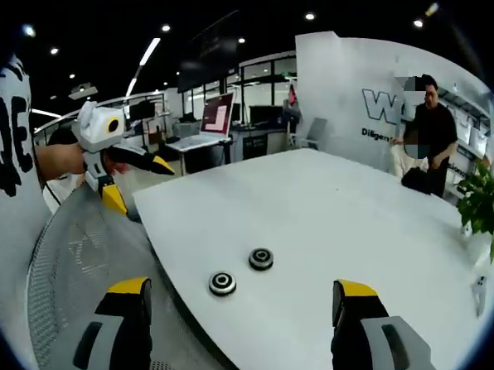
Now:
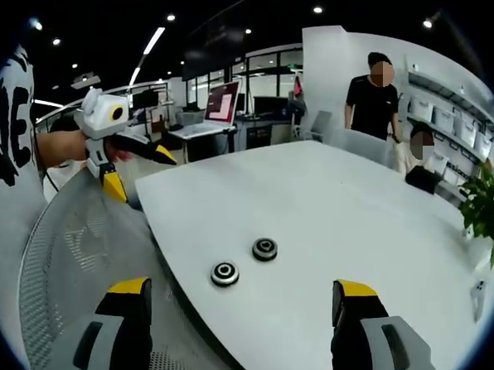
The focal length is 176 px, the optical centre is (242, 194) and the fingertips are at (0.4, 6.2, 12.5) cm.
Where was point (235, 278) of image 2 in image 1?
[233, 288]
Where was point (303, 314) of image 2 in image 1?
[300, 322]
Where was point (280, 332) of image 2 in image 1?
[277, 339]
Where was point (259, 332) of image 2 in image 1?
[256, 339]
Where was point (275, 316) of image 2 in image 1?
[272, 324]
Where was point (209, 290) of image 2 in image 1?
[207, 300]
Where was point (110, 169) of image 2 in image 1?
[109, 181]
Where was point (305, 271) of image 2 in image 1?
[301, 280]
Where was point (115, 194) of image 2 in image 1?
[115, 206]
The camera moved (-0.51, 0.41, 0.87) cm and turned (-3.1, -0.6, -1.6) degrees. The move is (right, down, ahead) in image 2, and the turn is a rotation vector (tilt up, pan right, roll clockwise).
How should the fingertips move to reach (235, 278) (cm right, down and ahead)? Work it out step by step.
In image 1: (233, 288)
Lens distortion: too large to triangulate
Depth by eye ≈ 23.2 cm
Right of the camera ≈ -1.0 cm
Down from the camera ≈ 12.1 cm
Offset = (right, down, depth) - fingertips = (-1.0, 12.1, 23.2) - (0.4, 6.2, 12.5) = (-1.4, 5.9, 10.7) cm
Between the fingers? no
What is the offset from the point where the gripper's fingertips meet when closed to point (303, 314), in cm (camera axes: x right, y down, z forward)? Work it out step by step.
In image 1: (300, 322)
Lens distortion: too large to triangulate
Depth by eye ≈ 19.0 cm
Right of the camera ≈ 8.4 cm
Down from the camera ≈ 16.6 cm
Offset = (right, down, depth) - fingertips = (8.4, 16.6, 19.0) - (0.4, 6.2, 12.5) = (8.0, 10.4, 6.5) cm
Between the fingers? no
